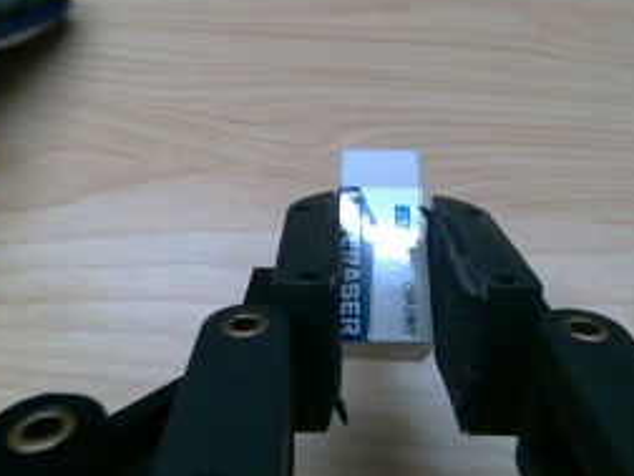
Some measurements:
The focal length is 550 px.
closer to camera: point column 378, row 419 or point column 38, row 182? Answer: Point column 378, row 419, by the look of it.
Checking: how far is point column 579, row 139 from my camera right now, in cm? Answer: Its depth is about 17.1cm.
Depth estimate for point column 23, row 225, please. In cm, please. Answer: About 16.2cm from the camera.
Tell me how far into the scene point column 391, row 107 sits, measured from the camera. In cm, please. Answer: I'd estimate 18.2cm.
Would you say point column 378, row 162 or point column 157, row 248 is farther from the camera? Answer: Farther: point column 157, row 248
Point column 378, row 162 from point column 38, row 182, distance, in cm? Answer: Roughly 11.1cm in a straight line.
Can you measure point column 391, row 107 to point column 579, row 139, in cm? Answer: Roughly 6.2cm in a straight line.
